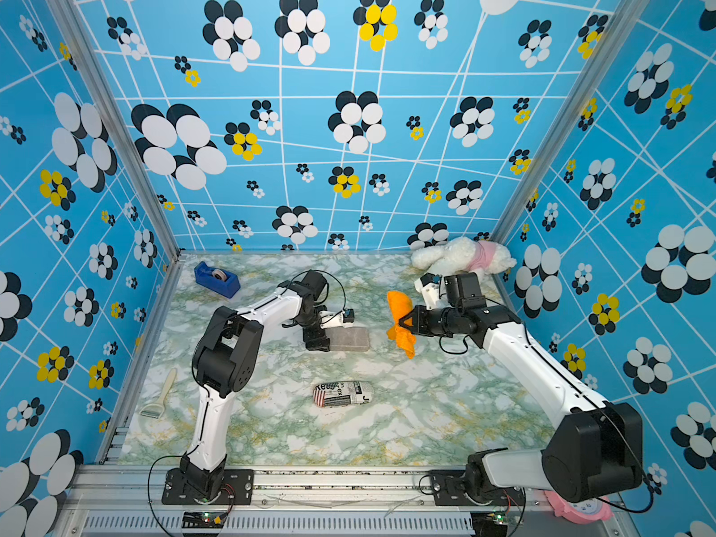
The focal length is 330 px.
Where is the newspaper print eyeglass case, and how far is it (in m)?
(332, 393), 0.861 m
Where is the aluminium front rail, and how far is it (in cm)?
(116, 502), 73.5 cm
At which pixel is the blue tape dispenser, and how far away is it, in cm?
(226, 284), 106.3 cm
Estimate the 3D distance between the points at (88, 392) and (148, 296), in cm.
37.9
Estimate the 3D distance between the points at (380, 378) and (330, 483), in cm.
29.5
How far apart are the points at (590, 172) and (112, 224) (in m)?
1.25
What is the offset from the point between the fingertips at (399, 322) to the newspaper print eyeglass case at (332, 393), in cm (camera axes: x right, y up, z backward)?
-17.2, -18.8, -1.8
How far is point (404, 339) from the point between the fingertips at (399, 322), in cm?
4.5
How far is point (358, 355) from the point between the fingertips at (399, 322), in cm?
18.9
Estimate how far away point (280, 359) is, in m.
0.96
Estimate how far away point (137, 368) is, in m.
0.98
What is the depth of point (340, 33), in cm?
75.7
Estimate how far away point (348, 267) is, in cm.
118.9
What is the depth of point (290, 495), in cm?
74.5
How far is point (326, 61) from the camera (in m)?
0.80
